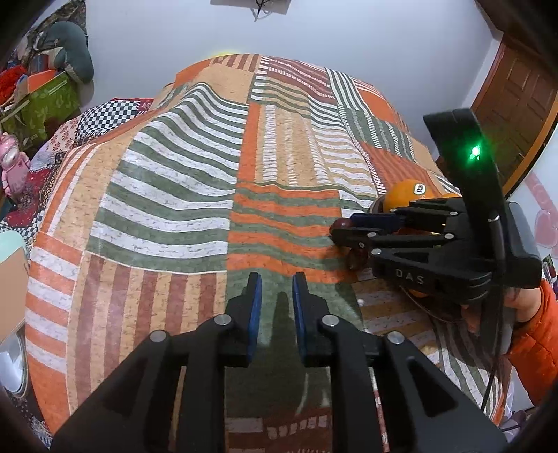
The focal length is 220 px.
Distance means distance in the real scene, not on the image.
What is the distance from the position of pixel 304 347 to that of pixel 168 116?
245mm

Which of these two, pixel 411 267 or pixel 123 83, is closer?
pixel 411 267

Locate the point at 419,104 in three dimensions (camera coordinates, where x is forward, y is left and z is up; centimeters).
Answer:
(129.1, -116.0, 100.5)

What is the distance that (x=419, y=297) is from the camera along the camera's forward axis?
0.506ft

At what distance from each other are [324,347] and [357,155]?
12.03 inches

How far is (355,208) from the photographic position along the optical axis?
0.231 metres

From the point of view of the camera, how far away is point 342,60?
99.8cm

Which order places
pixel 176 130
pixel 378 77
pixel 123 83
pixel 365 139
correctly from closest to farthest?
1. pixel 176 130
2. pixel 365 139
3. pixel 123 83
4. pixel 378 77

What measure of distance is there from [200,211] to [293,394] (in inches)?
6.32

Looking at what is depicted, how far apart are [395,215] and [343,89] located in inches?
19.12

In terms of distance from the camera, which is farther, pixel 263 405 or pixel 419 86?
pixel 419 86

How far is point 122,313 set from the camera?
0.113 metres

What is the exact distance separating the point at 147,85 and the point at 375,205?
135.1cm

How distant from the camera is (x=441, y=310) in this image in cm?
15.1

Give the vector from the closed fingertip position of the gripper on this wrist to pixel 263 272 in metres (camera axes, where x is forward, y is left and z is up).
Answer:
(0.021, 0.011, 0.000)

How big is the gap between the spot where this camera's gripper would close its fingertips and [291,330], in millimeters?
35

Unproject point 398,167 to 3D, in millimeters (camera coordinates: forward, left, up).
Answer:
(351, -223, 108)

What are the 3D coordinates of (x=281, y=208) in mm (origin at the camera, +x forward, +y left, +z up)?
(215, -1, 17)

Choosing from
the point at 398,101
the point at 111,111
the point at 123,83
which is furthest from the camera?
the point at 398,101

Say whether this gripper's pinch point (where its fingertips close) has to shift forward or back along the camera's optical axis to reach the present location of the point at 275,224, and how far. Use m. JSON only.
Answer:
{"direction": "forward", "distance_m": 0.065}

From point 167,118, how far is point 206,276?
0.175 m

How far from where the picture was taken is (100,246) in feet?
0.401

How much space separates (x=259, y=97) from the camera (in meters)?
0.332

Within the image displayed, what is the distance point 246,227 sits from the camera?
180 mm

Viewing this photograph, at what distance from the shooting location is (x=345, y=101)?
0.454m

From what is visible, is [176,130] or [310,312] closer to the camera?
[310,312]

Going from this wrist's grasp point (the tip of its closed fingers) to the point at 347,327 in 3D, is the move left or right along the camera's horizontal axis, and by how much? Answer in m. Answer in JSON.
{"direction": "right", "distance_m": 0.026}
